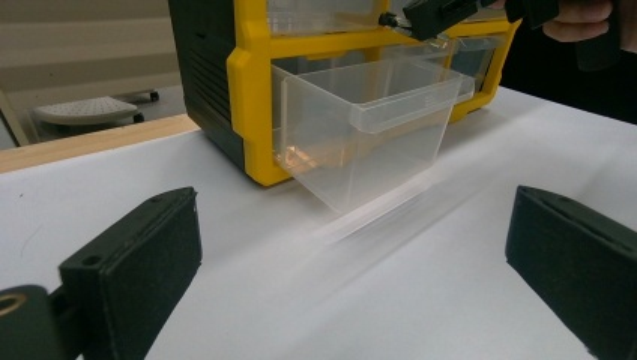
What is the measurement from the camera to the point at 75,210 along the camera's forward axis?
0.246m

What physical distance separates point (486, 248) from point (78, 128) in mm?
1863

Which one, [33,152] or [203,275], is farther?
[33,152]

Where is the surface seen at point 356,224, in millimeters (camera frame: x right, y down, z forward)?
(29, 34, 254)

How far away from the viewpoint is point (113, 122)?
1.585 meters

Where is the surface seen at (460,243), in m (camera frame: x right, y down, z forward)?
(0.106, 0.048, 0.244)

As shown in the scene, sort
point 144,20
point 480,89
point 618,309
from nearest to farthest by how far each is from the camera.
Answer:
point 618,309, point 480,89, point 144,20

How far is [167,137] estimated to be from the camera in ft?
1.148

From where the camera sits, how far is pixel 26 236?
0.223 metres

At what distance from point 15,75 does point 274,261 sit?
1.270 m

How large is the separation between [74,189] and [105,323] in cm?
26.9

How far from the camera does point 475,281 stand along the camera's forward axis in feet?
0.704

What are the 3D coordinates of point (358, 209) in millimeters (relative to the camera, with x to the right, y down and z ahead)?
(32, 24, 268)

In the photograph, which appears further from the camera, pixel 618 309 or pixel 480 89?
pixel 480 89

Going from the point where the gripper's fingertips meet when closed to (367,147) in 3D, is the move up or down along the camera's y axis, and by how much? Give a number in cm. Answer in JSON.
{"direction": "up", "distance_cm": 2.7}

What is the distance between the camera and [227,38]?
22.1cm

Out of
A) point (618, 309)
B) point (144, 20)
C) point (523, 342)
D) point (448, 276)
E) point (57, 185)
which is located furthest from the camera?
point (144, 20)

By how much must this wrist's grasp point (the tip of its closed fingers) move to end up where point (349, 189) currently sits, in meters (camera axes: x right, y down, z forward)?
(0.010, -0.001, 0.100)

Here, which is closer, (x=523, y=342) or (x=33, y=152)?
(x=523, y=342)

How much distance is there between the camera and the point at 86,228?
23.2 centimetres

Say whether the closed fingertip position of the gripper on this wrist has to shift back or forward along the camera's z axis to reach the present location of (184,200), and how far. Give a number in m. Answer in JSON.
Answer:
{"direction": "back", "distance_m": 0.035}

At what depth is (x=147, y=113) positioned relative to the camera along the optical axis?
1.748 m

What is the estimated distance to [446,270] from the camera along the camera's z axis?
0.725ft

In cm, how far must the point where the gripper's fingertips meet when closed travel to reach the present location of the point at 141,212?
6.4

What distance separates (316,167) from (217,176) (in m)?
0.113

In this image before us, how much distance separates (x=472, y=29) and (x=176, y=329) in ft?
1.313

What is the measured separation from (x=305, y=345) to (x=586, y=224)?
147 mm
